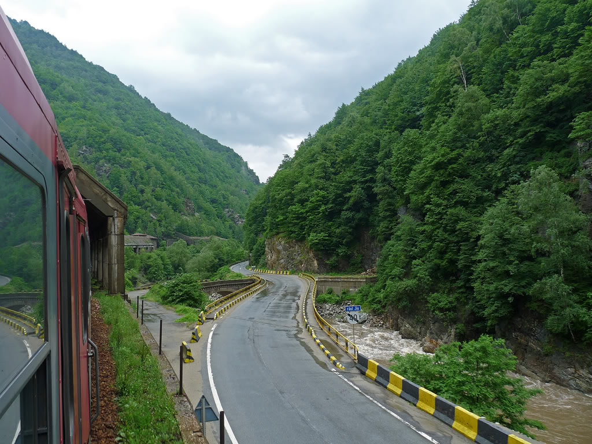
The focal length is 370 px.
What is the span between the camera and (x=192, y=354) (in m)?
16.0

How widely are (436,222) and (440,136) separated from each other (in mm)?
9313

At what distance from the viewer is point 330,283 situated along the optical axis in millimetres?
46781

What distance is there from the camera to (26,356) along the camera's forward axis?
2211 millimetres

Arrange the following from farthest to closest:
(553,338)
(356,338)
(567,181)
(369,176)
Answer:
1. (369,176)
2. (356,338)
3. (567,181)
4. (553,338)

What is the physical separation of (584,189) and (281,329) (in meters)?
20.9

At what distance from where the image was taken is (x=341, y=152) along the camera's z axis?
64.7 metres

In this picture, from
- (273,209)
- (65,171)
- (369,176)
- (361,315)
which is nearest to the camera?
(65,171)

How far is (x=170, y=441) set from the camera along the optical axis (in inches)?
270

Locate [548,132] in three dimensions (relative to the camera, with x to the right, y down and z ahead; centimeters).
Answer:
(1880, -668, 2752)

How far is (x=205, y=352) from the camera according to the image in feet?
53.4

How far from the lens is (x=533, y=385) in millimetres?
20250

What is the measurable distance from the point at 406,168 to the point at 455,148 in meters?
10.0

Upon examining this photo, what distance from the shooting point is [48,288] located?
276cm

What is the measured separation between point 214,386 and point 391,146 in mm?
46459

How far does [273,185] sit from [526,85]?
5648 centimetres

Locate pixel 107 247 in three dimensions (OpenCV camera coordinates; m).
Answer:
(-11.66, 1.59, 22.88)

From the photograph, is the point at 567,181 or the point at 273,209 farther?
the point at 273,209

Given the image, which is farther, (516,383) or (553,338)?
(553,338)

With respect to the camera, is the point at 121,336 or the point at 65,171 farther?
the point at 121,336

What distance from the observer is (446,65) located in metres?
46.8

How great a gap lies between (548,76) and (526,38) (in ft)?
33.3

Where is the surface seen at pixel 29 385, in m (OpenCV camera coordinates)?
(-1.69, 1.04, 2.35)
